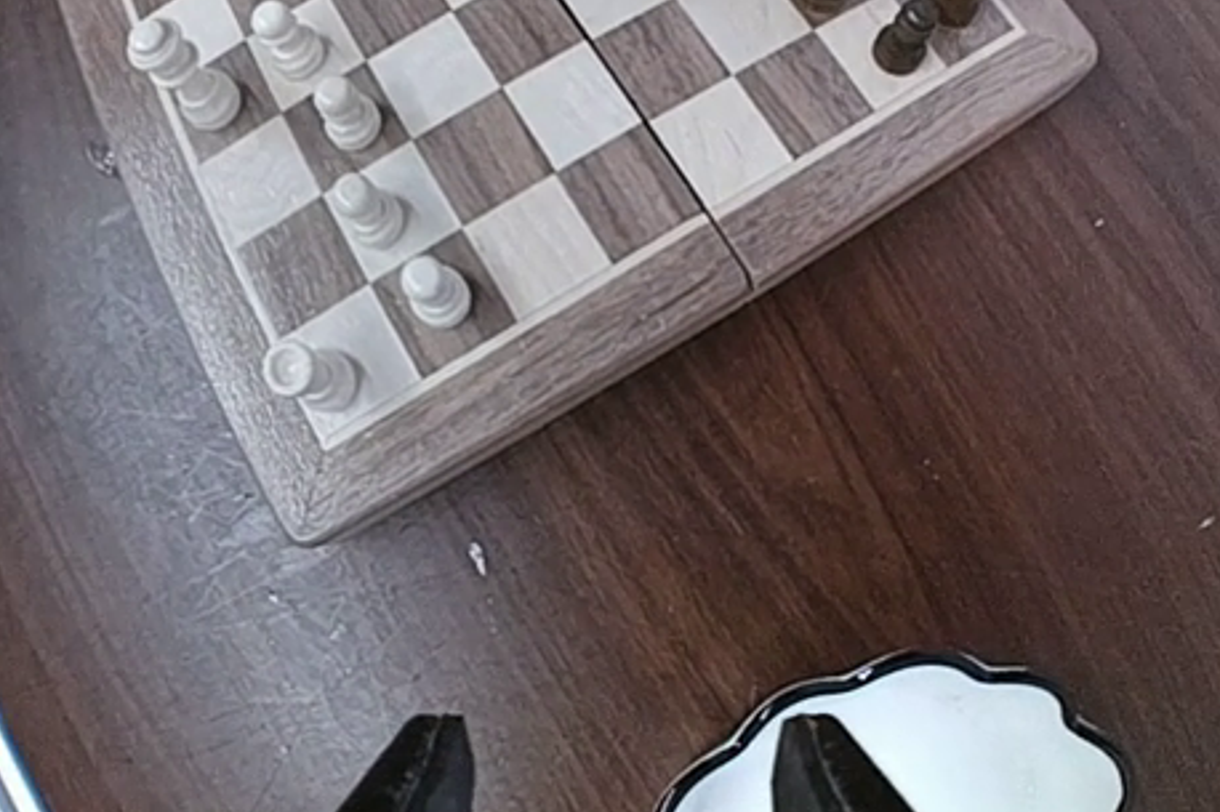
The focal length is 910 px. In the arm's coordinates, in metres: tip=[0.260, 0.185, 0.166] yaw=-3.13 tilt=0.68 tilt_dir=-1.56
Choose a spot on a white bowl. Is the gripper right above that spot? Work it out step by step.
White bowl: pixel (1016, 786)
Where the gripper would land: (619, 620)
Offset right in the image ≈ 0.110 m
Offset up in the image ≈ -0.055 m
Image right, in the arm's axes = (cos(yaw), sin(yaw)) = (cos(-3.13), sin(-3.13)) = (-1.000, -0.012)
Image up, in the arm's axes = (-sin(yaw), cos(yaw)) = (0.012, -1.000)
Move = offset right * image right + offset up * image up = 0.110 * (-1.000, -0.012) + (-0.055) * (0.012, -1.000) = (-0.111, 0.054) m
New position = tip + move = (0.260, 0.185) + (-0.111, 0.054) = (0.149, 0.239) m
Distance to move = sqrt((-0.111)^2 + 0.054^2) = 0.123 m
Lined up (within 0.02 m)? 0.123 >= 0.02, so no
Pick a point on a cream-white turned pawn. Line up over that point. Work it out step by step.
Cream-white turned pawn: pixel (438, 294)
Where the gripper would land: (619, 620)
Offset right in the image ≈ -0.043 m
Offset up in the image ≈ 0.084 m
Image right, in the arm's axes = (cos(yaw), sin(yaw)) = (cos(-3.13), sin(-3.13)) = (-1.000, -0.012)
Image up, in the arm's axes = (-sin(yaw), cos(yaw)) = (0.012, -1.000)
Move = offset right * image right + offset up * image up = -0.043 * (-1.000, -0.012) + 0.084 * (0.012, -1.000) = (0.044, -0.083) m
New position = tip + move = (0.260, 0.185) + (0.044, -0.083) = (0.304, 0.102) m
Distance to move = sqrt(0.044^2 + (-0.083)^2) = 0.094 m
Lined up before moving (within 0.02 m)? 0.094 >= 0.02, so no
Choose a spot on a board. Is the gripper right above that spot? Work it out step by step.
Board: pixel (627, 139)
Where the gripper would land: (619, 620)
Offset right in the image ≈ 0.004 m
Offset up in the image ≈ 0.131 m
Image right, in the arm's axes = (cos(yaw), sin(yaw)) = (cos(-3.13), sin(-3.13)) = (-1.000, -0.012)
Image up, in the arm's axes = (-sin(yaw), cos(yaw)) = (0.012, -1.000)
Move = offset right * image right + offset up * image up = 0.004 * (-1.000, -0.012) + 0.131 * (0.012, -1.000) = (-0.002, -0.131) m
New position = tip + move = (0.260, 0.185) + (-0.002, -0.131) = (0.258, 0.054) m
Distance to move = sqrt((-0.002)^2 + (-0.131)^2) = 0.131 m
Lined up (within 0.02 m)? 0.131 >= 0.02, so no
